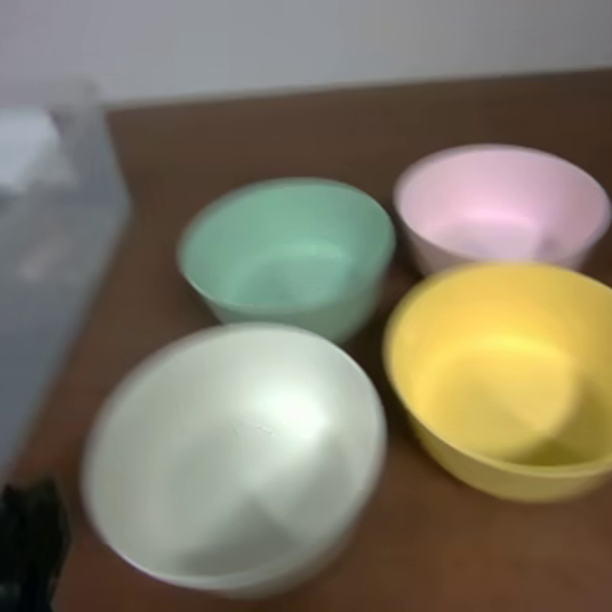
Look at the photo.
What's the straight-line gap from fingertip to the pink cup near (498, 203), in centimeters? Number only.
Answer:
32.5
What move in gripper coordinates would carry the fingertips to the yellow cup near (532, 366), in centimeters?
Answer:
10.4 right; 8.0 down; 18.0 forward
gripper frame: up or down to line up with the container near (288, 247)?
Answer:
down
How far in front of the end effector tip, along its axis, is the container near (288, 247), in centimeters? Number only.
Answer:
28.9
